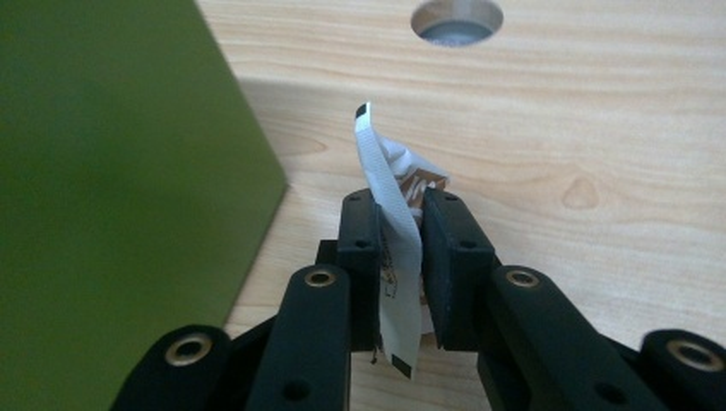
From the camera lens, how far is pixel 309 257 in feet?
0.47

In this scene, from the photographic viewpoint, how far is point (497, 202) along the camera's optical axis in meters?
0.14

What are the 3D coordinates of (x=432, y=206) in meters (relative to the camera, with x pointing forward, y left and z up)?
(0.095, -0.018, 0.000)

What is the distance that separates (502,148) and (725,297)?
0.09 m

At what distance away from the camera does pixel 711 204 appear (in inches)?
5.16

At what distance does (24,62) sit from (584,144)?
6.83 inches

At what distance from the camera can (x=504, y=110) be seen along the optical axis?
0.17 meters

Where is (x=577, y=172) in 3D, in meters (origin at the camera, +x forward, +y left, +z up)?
(0.146, -0.085, 0.013)

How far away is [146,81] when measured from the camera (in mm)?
88

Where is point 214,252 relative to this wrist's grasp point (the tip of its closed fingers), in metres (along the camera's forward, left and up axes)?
(0.008, 0.056, -0.009)

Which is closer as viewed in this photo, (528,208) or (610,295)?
(610,295)

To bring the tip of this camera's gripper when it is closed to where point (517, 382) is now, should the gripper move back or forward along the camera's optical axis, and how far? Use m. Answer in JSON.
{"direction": "back", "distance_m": 0.050}

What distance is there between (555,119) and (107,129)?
163 millimetres

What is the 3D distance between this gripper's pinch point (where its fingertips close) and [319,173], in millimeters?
61

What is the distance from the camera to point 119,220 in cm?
8.6

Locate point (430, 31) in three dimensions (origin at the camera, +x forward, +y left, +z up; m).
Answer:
(0.224, -0.041, 0.105)

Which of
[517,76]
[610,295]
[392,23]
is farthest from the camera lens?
[392,23]

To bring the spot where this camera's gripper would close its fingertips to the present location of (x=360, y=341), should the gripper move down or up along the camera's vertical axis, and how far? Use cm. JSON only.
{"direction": "down", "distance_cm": 2.2}

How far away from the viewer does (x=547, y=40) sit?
7.44 inches

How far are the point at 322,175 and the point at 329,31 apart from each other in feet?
0.35

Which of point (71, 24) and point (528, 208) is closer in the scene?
point (71, 24)

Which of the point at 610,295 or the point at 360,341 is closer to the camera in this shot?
the point at 360,341

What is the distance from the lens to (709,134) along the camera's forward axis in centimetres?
14.6

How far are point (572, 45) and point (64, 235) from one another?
216 mm

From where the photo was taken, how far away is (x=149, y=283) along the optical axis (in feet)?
0.32

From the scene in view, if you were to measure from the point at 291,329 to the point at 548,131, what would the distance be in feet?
0.47

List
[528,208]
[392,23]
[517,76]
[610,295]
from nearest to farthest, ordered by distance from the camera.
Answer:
1. [610,295]
2. [528,208]
3. [517,76]
4. [392,23]
